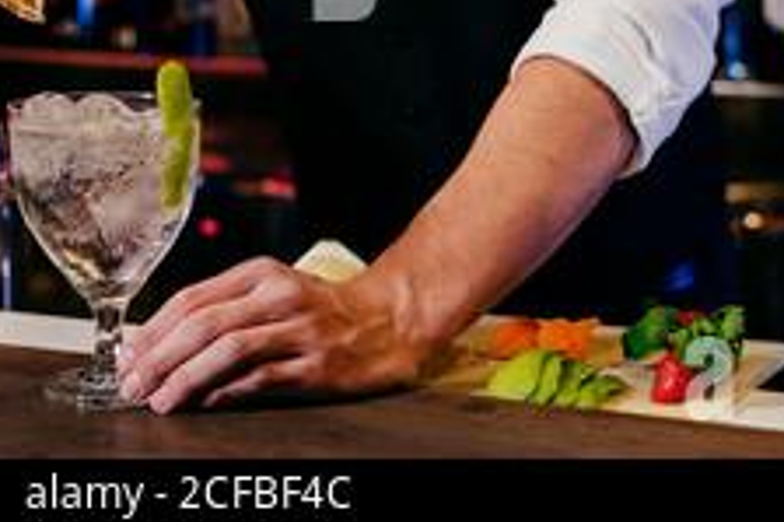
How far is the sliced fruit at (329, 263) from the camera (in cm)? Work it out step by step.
Opposite edges: (304, 252), (362, 271)
True size ≈ 4.5 cm
Apparent size = √((362 − 304)² + (271 − 252)²) = 61 px
Focal length ≈ 2330 px
Distance = focal length × true size / apparent size = 2330 × 4.5 / 61 = 171.9 cm
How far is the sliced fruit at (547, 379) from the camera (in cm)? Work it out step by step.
Opposite edges: (558, 354), (541, 405)
True size ≈ 3.5 cm
Apparent size = √((558 − 541)² + (405 − 354)²) = 54 px
Distance = focal length × true size / apparent size = 2330 × 3.5 / 54 = 151.0 cm
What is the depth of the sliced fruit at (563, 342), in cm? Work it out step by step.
Opposite edges: (536, 339), (596, 339)
True size ≈ 4.3 cm
Apparent size = 596 − 536 = 60 px
Distance = focal length × true size / apparent size = 2330 × 4.3 / 60 = 167.0 cm
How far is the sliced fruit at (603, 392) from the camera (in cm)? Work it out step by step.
Opposite edges: (573, 404), (623, 382)
True size ≈ 3.6 cm
Apparent size = √((623 − 573)² + (404 − 382)²) = 55 px
Distance = focal length × true size / apparent size = 2330 × 3.6 / 55 = 152.5 cm
